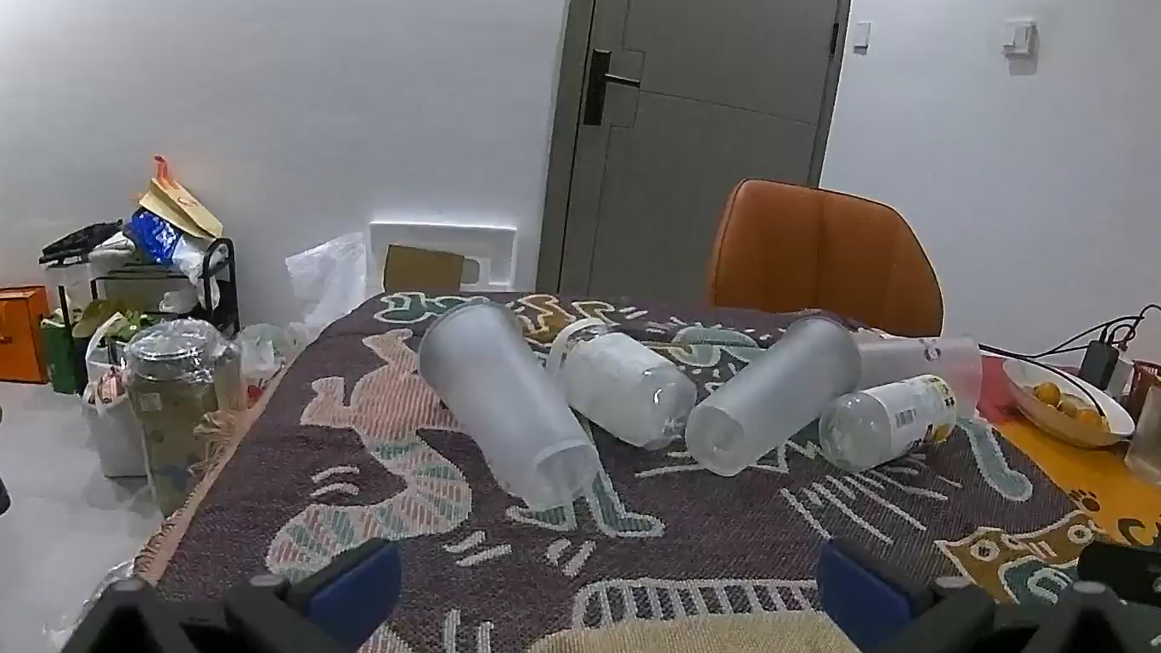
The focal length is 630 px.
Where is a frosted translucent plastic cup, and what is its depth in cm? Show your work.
Position in the image: (480, 364)
Opposite edges: (467, 432), (551, 378)
Span in pixels = √((551 − 467)² + (432 − 378)²) = 100 px
True span ≈ 6.7 cm
Depth = focal length × true span / span in pixels = 630 × 6.7 / 100 = 42.2 cm
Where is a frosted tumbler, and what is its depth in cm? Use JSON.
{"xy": [951, 357], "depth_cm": 53.8}
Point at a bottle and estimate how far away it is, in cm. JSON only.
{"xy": [866, 429], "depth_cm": 44.9}
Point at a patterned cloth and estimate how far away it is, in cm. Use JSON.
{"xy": [668, 590], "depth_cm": 33.4}
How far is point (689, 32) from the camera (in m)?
1.650
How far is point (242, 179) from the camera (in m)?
1.608
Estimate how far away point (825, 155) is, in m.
1.875
